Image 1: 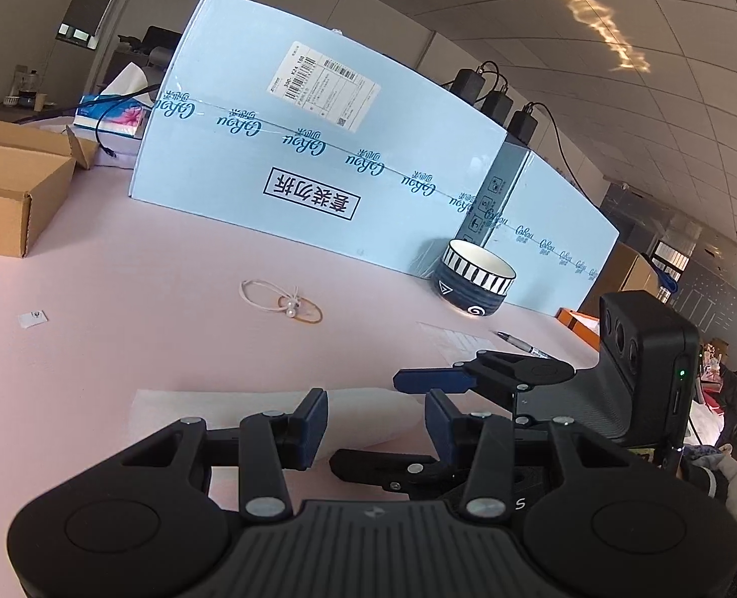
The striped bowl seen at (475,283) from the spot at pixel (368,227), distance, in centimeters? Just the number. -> 17.1
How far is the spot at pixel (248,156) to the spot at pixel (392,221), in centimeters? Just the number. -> 22.7
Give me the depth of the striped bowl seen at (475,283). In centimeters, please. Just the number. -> 50.4
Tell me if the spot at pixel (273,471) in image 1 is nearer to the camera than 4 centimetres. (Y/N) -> N
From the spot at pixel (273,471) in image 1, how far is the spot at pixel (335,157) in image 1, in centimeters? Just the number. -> 45.7
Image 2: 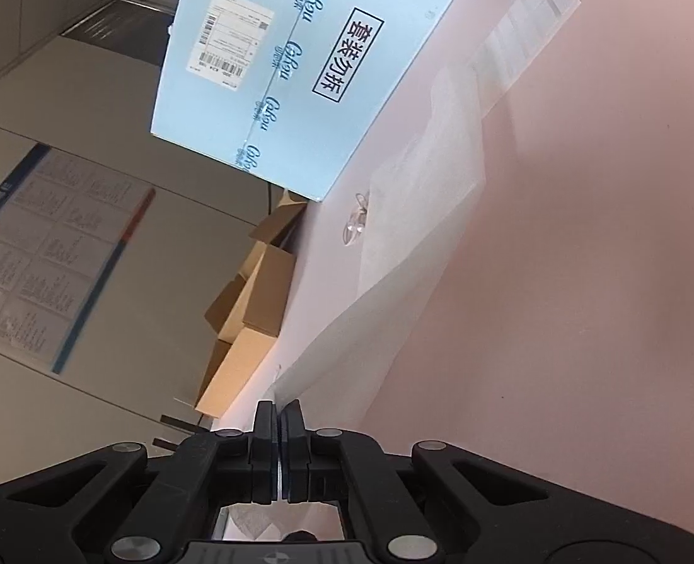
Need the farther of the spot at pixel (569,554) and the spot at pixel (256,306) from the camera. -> spot at pixel (256,306)
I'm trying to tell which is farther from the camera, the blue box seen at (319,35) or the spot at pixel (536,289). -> blue box seen at (319,35)
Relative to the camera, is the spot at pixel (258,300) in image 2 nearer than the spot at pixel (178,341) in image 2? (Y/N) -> Y
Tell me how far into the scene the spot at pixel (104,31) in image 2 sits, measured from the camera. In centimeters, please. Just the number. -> 303.7
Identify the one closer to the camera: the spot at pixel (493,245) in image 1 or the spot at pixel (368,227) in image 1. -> spot at pixel (368,227) in image 1
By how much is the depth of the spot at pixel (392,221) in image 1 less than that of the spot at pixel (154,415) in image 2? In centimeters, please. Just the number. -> 116.4
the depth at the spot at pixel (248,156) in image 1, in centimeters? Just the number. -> 43.1
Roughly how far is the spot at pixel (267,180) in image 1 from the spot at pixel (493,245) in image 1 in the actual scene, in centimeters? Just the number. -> 40.0
